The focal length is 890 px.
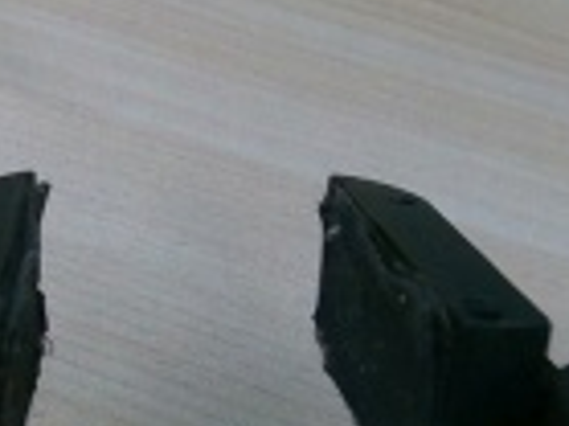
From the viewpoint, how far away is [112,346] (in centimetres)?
14.6

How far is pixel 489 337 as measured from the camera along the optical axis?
0.247 feet

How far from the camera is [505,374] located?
0.077m

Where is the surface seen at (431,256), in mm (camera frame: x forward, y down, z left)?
(86, 4, -13)

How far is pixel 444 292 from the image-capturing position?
80 millimetres

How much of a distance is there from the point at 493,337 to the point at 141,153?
10.1 centimetres

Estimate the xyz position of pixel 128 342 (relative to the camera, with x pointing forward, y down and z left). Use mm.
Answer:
(147, 21, 26)

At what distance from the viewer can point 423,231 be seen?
0.091 meters

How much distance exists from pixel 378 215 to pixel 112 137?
3.29 inches

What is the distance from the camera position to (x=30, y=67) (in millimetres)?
171

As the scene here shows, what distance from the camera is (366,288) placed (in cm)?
9.2

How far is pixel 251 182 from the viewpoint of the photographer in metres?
0.164

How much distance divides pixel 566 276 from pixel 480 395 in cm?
9.0

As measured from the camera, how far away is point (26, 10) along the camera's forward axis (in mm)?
178

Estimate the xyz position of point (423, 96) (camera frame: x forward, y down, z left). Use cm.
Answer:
(17.6, -2.2, -2.5)

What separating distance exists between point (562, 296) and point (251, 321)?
51 millimetres

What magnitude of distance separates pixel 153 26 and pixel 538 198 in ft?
0.259

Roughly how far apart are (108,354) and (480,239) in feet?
0.220
